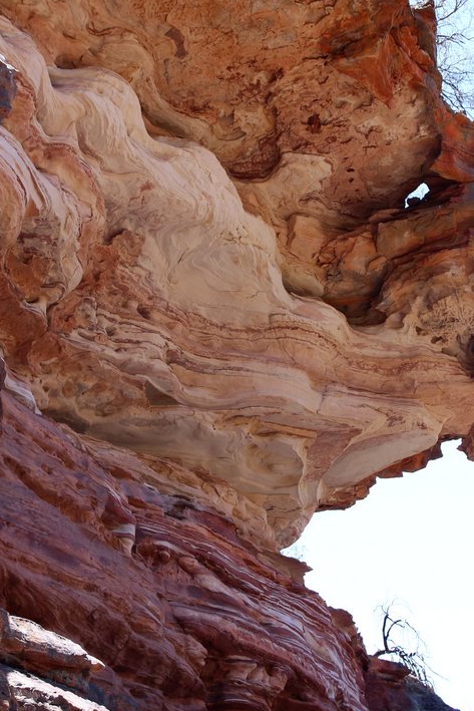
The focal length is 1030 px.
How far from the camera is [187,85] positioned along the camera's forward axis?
36.7 feet

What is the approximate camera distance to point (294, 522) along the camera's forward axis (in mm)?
12494

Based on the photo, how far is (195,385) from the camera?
1130cm

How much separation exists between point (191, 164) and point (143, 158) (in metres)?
0.70

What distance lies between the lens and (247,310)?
11490mm

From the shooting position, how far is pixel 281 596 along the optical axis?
1057cm

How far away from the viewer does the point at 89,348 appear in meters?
10.1

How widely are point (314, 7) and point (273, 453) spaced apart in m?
5.00

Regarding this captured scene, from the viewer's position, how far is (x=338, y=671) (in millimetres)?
11000

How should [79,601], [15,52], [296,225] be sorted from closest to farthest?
[79,601] < [15,52] < [296,225]

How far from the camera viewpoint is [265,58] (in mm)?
10920

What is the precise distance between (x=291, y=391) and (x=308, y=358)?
1.66ft

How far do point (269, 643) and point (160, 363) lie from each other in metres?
3.06

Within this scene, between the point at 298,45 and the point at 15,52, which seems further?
the point at 298,45

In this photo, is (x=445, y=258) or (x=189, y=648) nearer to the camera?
(x=189, y=648)

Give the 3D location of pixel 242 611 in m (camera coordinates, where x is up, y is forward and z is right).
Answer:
(-2.33, 9.51, 0.05)

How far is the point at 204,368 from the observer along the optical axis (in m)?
11.3

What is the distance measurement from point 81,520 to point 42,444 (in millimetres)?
660

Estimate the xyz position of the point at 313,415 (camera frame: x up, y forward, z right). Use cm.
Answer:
(-70, 1199, 89)

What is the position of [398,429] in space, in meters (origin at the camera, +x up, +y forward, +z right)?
(-0.92, 12.85, 2.01)

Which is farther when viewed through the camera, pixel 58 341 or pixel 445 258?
pixel 445 258

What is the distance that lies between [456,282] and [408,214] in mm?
1009

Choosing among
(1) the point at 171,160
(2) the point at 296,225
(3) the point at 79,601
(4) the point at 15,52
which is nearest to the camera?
(3) the point at 79,601
